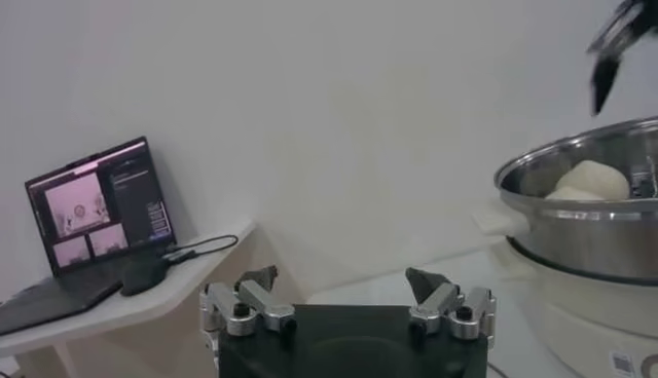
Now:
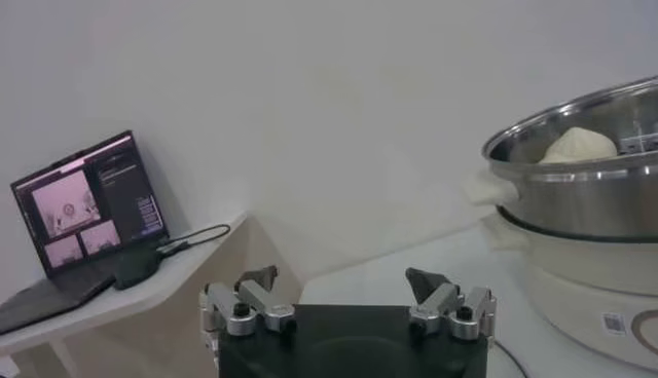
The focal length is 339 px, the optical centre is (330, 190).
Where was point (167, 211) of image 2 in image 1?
[175, 217]
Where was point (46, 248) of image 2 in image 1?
[55, 247]
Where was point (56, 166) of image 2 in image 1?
[69, 168]
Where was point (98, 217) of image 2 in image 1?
[107, 219]
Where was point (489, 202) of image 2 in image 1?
[500, 233]
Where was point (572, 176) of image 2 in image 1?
[584, 214]
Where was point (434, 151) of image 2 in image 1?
[443, 173]
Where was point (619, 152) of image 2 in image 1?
[631, 188]
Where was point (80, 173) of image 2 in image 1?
[93, 175]
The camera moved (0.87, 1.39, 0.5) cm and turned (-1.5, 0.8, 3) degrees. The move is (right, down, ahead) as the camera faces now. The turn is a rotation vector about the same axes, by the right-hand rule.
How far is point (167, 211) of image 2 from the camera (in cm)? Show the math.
Match in image 1: (175, 217)
Lens distortion: small
Without the rotation = (175, 217) rotated by (1.5, -0.8, -3) degrees = (171, 216)
Parallax in y = 216 - 211 = 5 px, too small to triangulate
Depth by eye ≈ 76.7 cm
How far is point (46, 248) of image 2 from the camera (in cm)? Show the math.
Match in image 1: (55, 247)
Lens distortion: small
Without the rotation = (55, 247) rotated by (1.5, -0.8, -3) degrees = (52, 253)
Parallax in x = 52 - 46 = 6 px, too small to triangulate
Depth by eye ≈ 78.9 cm
